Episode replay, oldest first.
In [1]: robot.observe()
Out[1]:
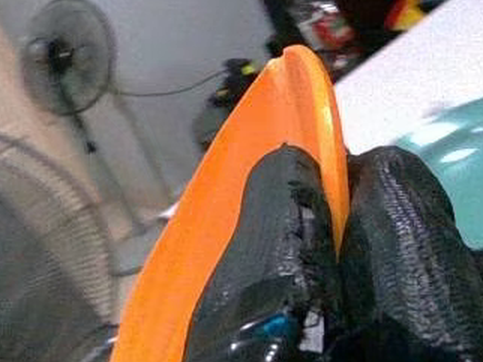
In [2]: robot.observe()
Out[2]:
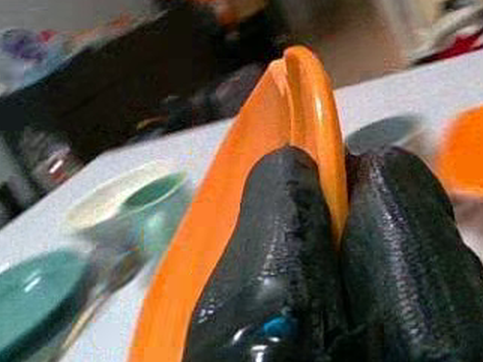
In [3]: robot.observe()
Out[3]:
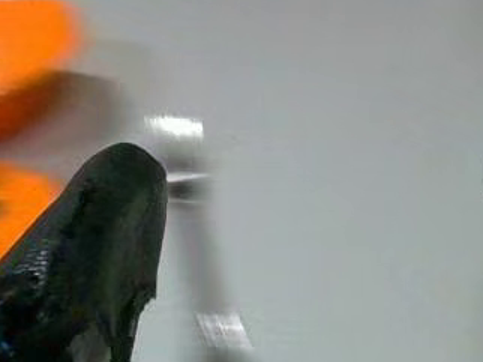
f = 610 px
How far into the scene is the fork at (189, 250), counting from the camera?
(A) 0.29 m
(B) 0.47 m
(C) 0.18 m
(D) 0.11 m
(A) 0.29 m
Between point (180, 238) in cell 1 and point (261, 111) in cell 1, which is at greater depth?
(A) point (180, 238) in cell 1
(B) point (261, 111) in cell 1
(A) point (180, 238) in cell 1
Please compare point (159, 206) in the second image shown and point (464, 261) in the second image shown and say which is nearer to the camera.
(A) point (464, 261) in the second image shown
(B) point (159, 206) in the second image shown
(A) point (464, 261) in the second image shown
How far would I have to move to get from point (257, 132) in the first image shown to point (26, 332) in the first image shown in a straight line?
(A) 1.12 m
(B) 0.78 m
(B) 0.78 m
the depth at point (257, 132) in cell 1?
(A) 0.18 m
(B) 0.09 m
(A) 0.18 m
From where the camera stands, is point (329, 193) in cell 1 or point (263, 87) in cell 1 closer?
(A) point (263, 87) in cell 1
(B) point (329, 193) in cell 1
(B) point (329, 193) in cell 1
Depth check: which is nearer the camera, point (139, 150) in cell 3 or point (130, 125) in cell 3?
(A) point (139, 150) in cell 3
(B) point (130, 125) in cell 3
(A) point (139, 150) in cell 3
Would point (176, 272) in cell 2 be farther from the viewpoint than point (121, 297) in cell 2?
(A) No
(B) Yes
(A) No
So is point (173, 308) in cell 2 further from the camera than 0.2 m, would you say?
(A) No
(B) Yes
(B) Yes
